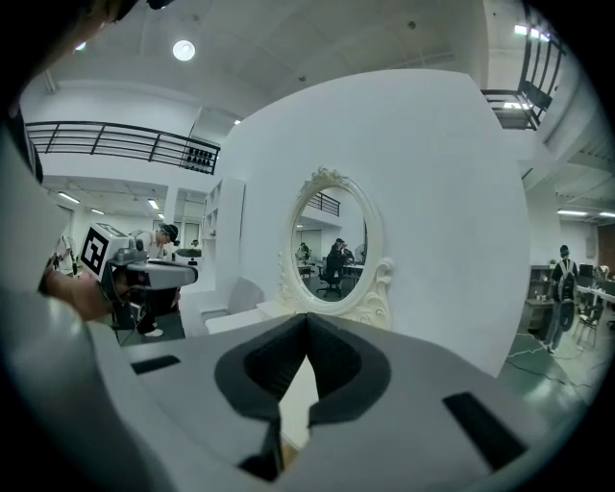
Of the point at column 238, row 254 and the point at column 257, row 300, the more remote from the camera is the point at column 238, row 254.
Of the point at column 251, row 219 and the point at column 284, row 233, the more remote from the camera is the point at column 251, row 219.
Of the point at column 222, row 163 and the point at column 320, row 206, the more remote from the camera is the point at column 222, row 163.
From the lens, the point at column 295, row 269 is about 0.816 meters away.
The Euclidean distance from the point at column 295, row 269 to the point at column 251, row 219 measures 0.715 meters.
